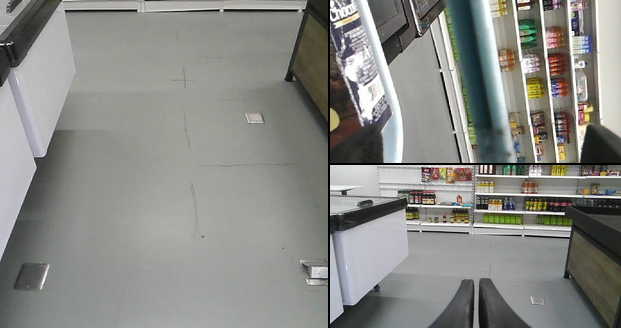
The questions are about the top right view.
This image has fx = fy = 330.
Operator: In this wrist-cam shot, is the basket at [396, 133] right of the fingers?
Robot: Nope.
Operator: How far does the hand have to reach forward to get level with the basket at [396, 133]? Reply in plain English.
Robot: Along the gripper's pointing direction, the basket at [396, 133] lies ahead of the fingertips by 13.6 centimeters.
